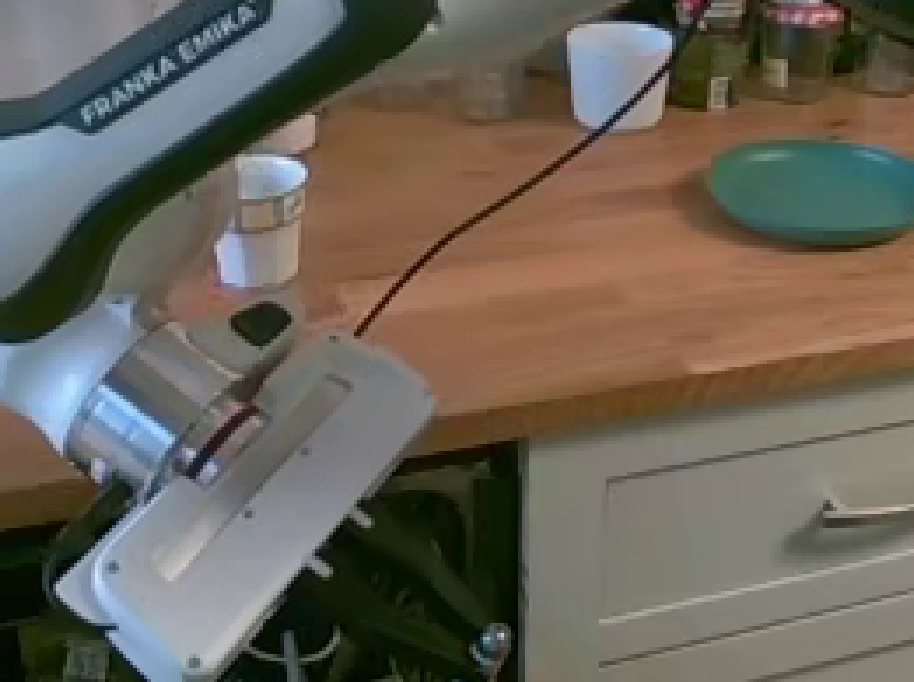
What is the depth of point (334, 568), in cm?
66.0
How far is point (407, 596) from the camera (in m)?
0.667
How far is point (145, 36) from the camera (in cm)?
54.9
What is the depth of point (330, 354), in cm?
72.2
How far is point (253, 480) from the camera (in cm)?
67.0
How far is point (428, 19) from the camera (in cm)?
54.6
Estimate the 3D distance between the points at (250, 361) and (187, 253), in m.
0.067
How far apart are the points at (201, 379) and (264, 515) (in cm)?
7.1
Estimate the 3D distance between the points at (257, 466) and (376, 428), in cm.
6.5
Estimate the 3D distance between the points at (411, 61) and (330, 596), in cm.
26.3
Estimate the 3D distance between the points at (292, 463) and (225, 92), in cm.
21.6
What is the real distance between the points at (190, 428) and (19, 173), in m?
0.162
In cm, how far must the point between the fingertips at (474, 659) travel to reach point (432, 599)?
3.5
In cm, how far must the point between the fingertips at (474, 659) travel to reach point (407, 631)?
3.8
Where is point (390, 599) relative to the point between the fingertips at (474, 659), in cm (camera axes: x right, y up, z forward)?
-4.0, 3.0, -0.6
